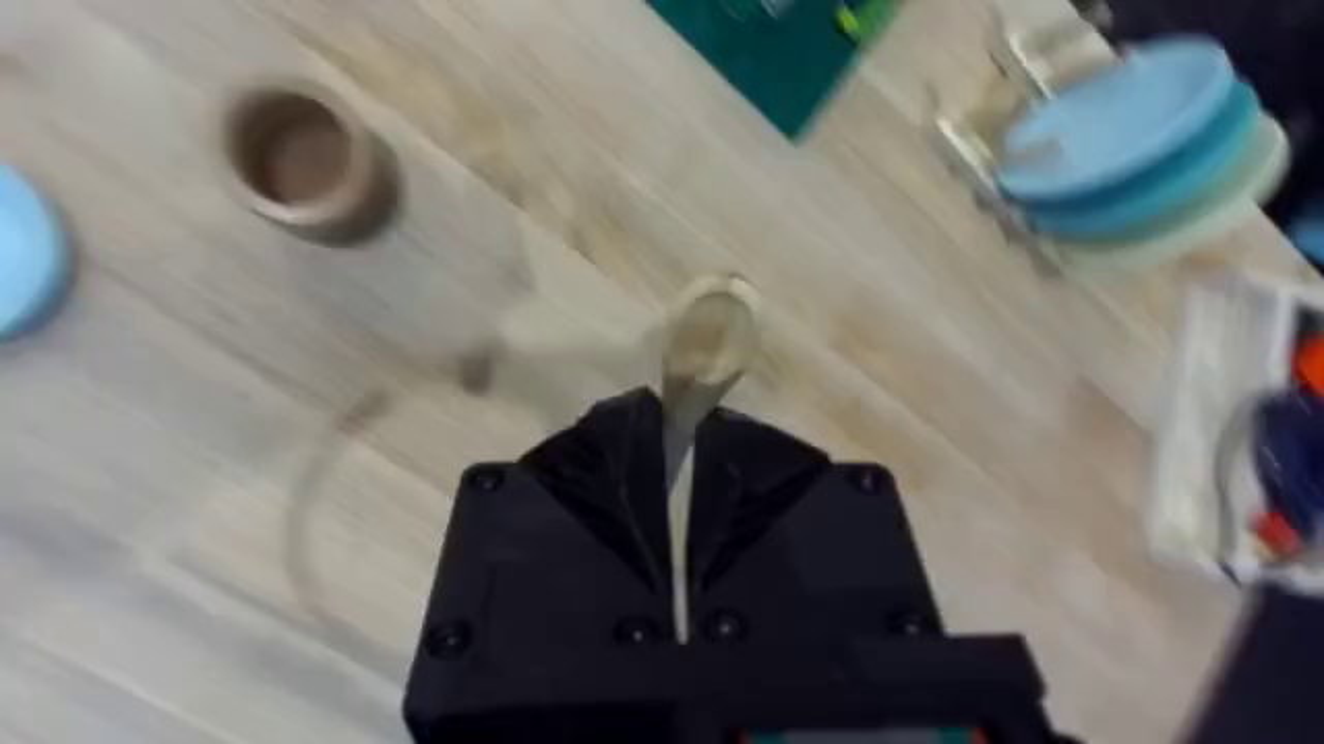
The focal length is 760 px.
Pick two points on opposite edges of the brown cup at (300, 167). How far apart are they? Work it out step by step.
Physical size ≈ 5.4 cm
Endpoints: (256, 212), (354, 114)
Size in the image = √((354 - 256)² + (212 - 114)²) = 139 px
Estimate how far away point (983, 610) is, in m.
0.47
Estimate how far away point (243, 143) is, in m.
0.30
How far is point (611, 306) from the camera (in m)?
0.40
